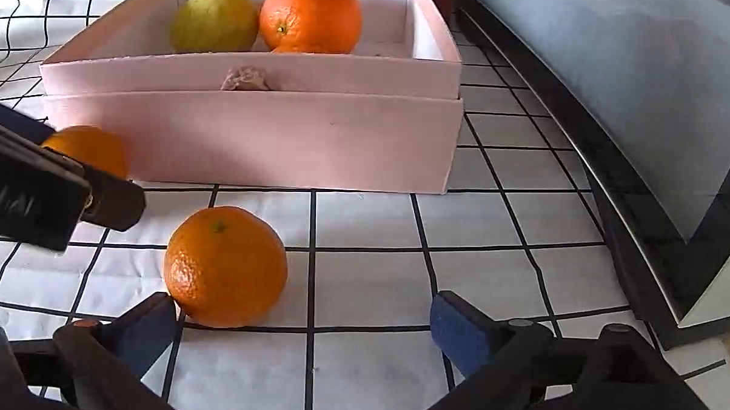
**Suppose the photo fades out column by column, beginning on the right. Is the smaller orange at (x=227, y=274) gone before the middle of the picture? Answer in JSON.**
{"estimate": "no"}

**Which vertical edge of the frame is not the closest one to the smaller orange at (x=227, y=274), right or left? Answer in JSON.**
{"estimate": "right"}

